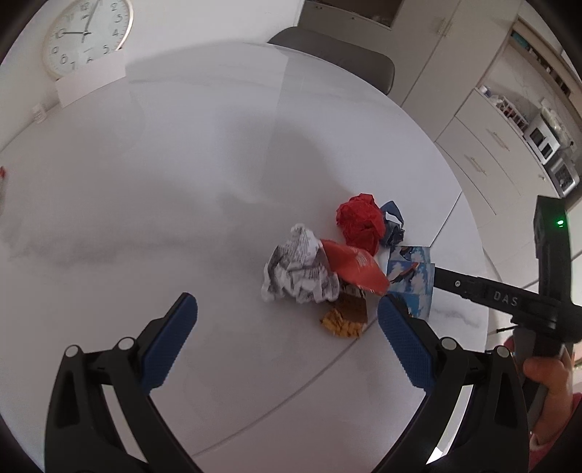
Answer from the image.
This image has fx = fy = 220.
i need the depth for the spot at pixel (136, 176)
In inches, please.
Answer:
9.8 in.
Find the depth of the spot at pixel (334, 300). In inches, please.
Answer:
7.7 in.
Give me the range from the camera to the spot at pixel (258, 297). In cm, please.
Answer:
20.9 cm.
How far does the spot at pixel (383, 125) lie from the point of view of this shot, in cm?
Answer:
47.0 cm.
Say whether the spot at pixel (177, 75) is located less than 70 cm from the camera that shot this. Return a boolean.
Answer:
True
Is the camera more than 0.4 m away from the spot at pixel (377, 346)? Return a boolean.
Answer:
False
